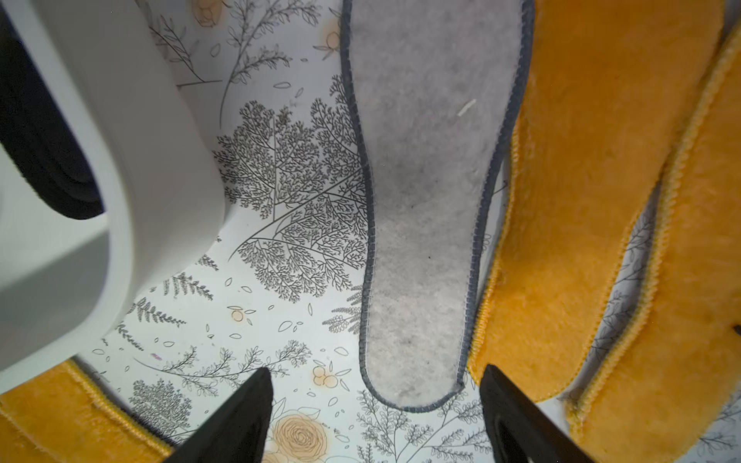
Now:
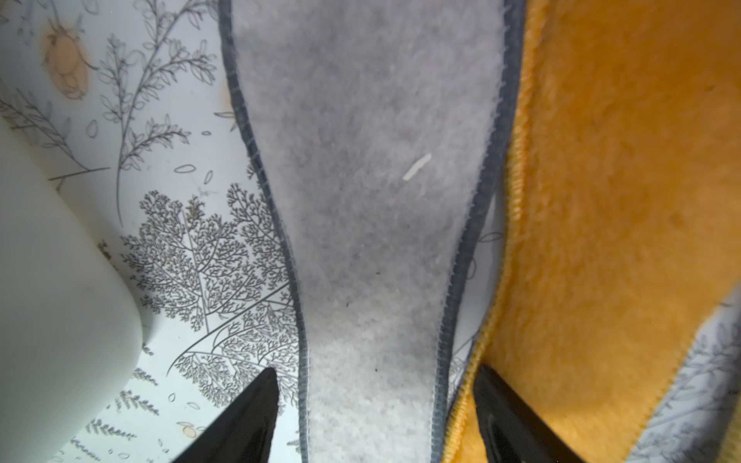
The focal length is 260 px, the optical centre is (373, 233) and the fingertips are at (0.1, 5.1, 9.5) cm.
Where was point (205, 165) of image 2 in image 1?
[298, 83]
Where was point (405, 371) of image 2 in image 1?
[450, 258]
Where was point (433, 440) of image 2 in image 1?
[467, 318]
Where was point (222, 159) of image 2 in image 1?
[313, 80]
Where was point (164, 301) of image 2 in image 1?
[242, 192]
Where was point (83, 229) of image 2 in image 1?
[194, 125]
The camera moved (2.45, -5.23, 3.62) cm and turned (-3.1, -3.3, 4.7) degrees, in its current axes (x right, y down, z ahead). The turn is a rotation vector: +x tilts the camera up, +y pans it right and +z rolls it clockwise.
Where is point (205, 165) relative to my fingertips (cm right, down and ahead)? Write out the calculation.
Same point in image 1: (298, 83)
Lens distortion: small
Corrected for the turn = (298, 83) rotated by (3.1, 3.3, -4.7) degrees = (299, 73)
Disparity in x = 299 − 205 = 94 px
Pixels from centre = 299 − 373 = -74 px
Depth = (focal length × move right − pixels from centre × move ahead) ÷ disparity = (260 × 2.45 − (-74) × 3.62) ÷ 94 = (637 − (-267.88)) ÷ 94 = 904.88 ÷ 94 = 9.6 cm
Right of the camera = (x − centre x) × depth ÷ focal length = (205 − 373) × 9.6 ÷ 260 = -6.2 cm
Down from the camera = (y − centre y) × depth ÷ focal length = (165 − 233) × 9.6 ÷ 260 = -2.5 cm
From the fingertips = (right, down, depth) − fingertips = (-6.2, -2.5, 9.6) − (0.1, 5.1, 9.5) = (-6.3, -7.6, 0.1) cm
Would the fingertips close on that exact spot? no
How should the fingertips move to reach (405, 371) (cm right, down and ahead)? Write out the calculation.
Same point in image 1: (450, 258)
Lens distortion: small
Corrected for the turn = (450, 258) rotated by (3.1, 3.3, -4.7) degrees = (468, 237)
Disparity in y = 237 − 371 = -134 px
Pixels from centre = 237 − 233 = 4 px
Depth = (focal length × move down − pixels from centre × move ahead) ÷ disparity = (260 × (-5.23) − 4 × 3.62) ÷ (-134) = (-1359.8 − 14.48) ÷ (-134) = -1374.28 ÷ (-134) = 10.3 cm
Right of the camera ≈ 1.3 cm
Down from the camera ≈ 5.2 cm
From the fingertips = (right, down, depth) − fingertips = (1.3, 5.2, 10.3) − (0.1, 5.1, 9.5) = (1.2, 0.1, 0.8) cm
Would the fingertips close on that exact spot? maybe
